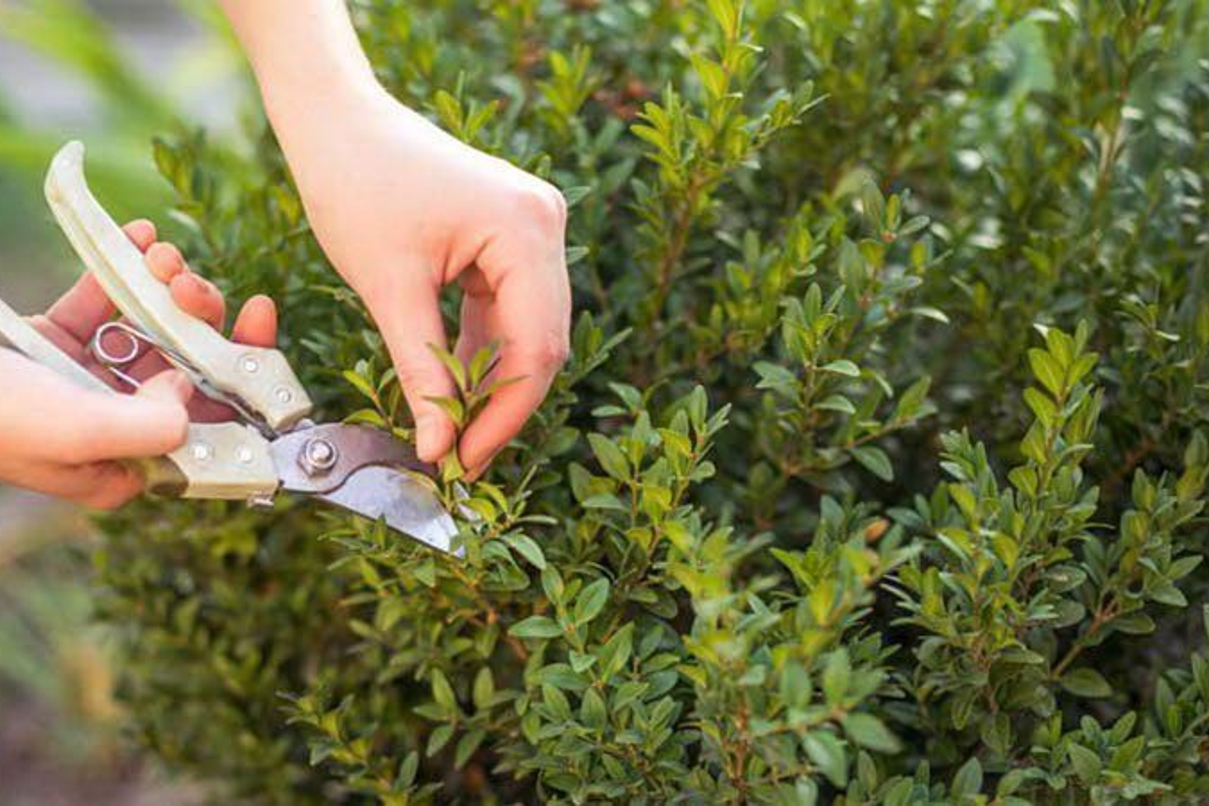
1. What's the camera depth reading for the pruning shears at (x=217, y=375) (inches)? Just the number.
28.0
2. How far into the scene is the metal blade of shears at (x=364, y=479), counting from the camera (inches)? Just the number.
27.7
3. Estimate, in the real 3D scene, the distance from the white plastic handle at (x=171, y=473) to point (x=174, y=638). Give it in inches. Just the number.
8.2
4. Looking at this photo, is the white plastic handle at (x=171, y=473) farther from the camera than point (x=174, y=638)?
Nope.
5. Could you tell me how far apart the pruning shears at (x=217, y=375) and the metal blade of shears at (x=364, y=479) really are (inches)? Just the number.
2.3
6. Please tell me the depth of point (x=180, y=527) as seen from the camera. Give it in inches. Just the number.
33.8
